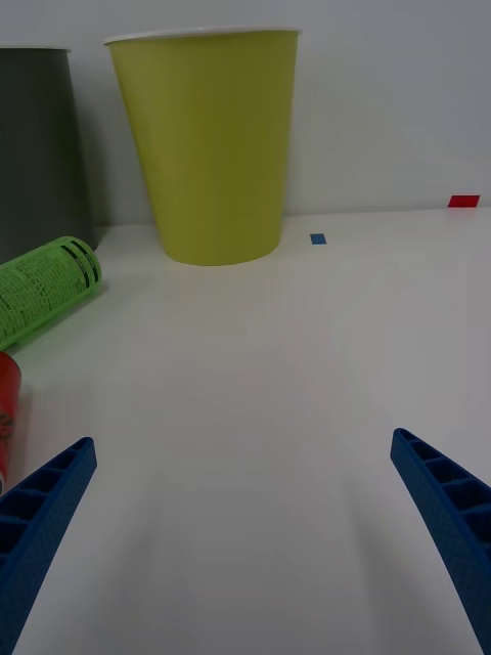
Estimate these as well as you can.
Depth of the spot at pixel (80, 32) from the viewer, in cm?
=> That's 49.3 cm.
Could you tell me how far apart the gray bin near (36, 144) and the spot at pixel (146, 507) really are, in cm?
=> I get 39.3 cm.
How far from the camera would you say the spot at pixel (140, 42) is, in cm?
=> Close to 35.4 cm.
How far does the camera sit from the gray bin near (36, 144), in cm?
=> 42.2 cm from the camera.
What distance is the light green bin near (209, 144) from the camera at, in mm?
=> The depth is 401 mm.
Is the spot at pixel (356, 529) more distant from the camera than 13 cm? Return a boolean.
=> true
